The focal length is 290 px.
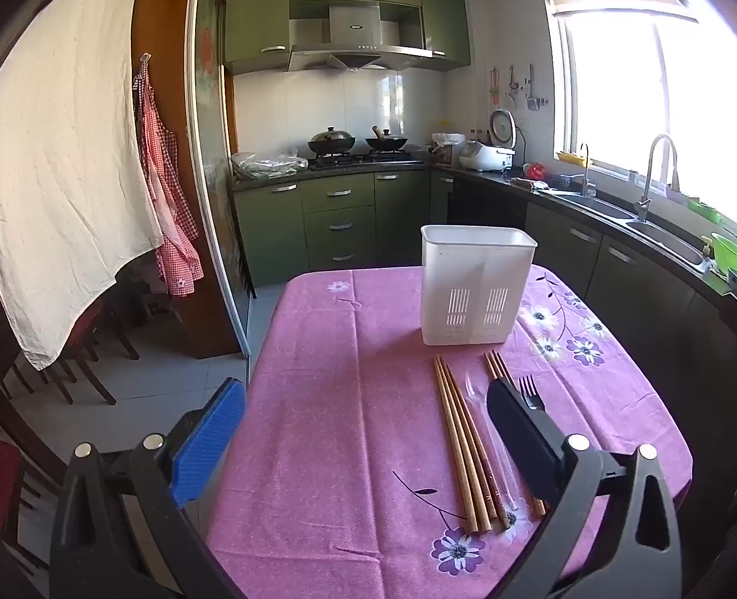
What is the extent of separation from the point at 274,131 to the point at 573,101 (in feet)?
6.835

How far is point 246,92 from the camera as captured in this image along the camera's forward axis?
63.29 inches

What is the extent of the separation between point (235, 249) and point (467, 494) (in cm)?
169.8

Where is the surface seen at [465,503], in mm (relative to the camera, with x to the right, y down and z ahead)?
(91, 190, 211)

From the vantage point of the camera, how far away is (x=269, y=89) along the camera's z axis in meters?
1.647

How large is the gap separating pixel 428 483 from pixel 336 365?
0.200 meters

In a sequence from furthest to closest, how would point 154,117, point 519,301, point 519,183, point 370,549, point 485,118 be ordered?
point 485,118, point 519,183, point 154,117, point 519,301, point 370,549

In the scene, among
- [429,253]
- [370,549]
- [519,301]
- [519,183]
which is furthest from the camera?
[519,183]

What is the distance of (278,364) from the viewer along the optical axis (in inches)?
15.15

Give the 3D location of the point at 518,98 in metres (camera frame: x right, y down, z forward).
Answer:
(1.008, -1.348, 1.412)

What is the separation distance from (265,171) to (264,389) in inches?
63.18

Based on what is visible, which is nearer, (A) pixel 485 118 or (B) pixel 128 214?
(B) pixel 128 214

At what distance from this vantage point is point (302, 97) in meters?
1.760

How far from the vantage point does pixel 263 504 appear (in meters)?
0.215

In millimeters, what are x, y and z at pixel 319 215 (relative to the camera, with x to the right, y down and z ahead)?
(-306, -529, 1756)

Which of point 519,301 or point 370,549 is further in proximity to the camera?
point 519,301

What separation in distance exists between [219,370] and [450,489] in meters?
1.412

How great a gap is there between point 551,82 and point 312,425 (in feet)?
6.672

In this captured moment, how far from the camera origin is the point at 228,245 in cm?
141.9

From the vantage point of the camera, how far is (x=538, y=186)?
1101 millimetres

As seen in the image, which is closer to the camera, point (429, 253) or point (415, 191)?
point (429, 253)

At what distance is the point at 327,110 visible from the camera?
186.4 centimetres

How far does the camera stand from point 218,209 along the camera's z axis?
4.102 ft
